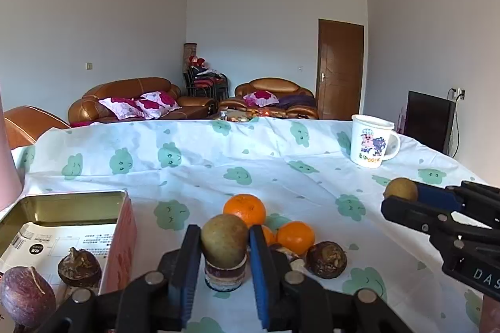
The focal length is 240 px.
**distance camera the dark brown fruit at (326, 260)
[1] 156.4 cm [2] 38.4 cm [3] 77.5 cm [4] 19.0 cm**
[4] 19.0 cm

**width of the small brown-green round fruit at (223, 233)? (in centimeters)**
2.1 cm

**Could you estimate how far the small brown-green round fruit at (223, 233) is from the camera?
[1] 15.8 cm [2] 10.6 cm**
[2] 10.6 cm

